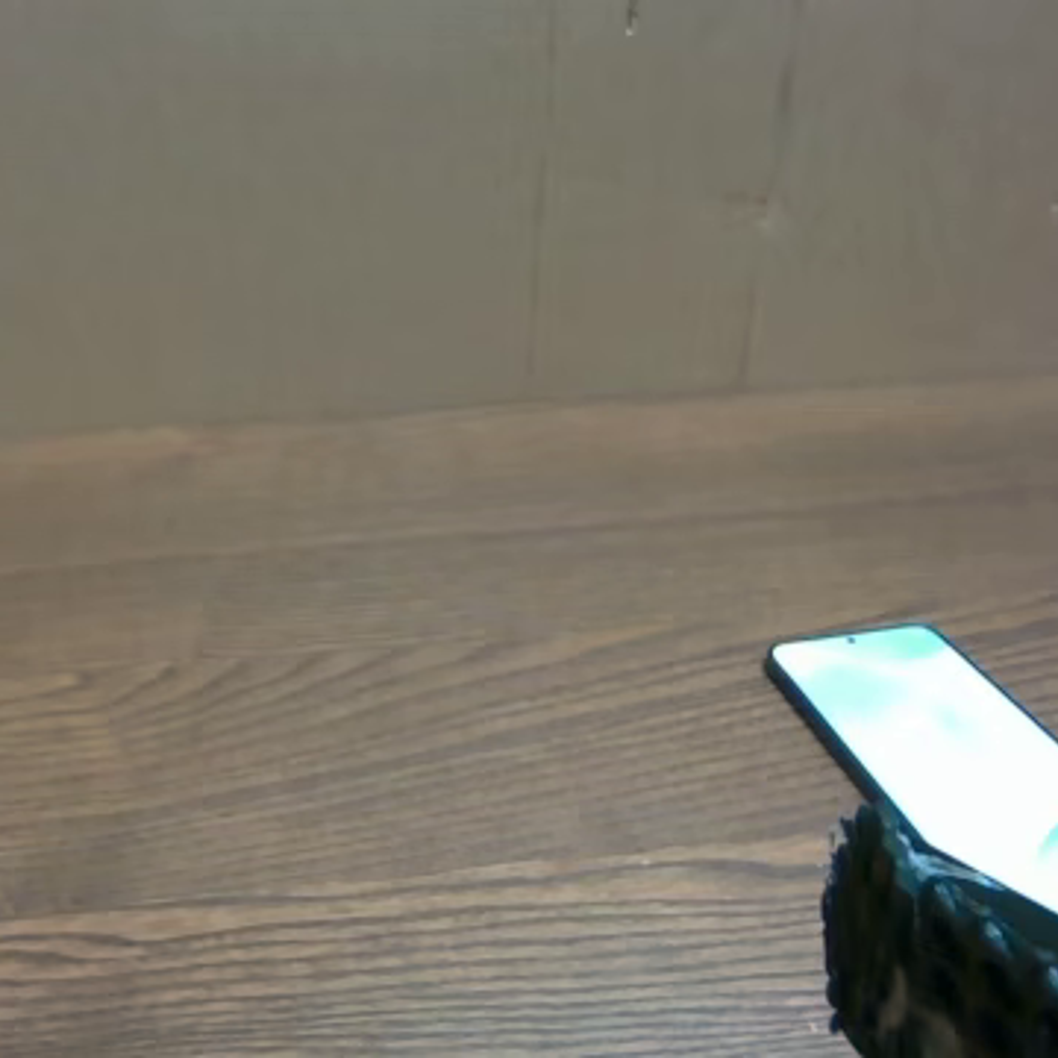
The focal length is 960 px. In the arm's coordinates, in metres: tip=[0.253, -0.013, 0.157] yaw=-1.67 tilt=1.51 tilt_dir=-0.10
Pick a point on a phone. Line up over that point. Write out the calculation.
Phone: at (936, 739)
Going straight down, the gripper lands: below the image
Gap right in the image ≈ 0.192 m
Gap up in the image ≈ 0.193 m
Image right, in the arm's axes = (cos(yaw), sin(yaw)) = (cos(-1.67), sin(-1.67)) = (-0.099, -0.995)
Image up, in the arm's axes = (-sin(yaw), cos(yaw)) = (0.995, -0.099)
Move = gap right × image right + gap up × image up = 0.192 × (-0.099, -0.995) + 0.193 × (0.995, -0.099) = (0.173, -0.210) m
Goal = tip + move = (0.253, -0.013) + (0.173, -0.210) = (0.426, -0.223) m
Length of the move = √(0.173² + (-0.210)²) = 0.272 m
Lined up to begin with (within 0.02 m)? 0.272 ≥ 0.02, so no
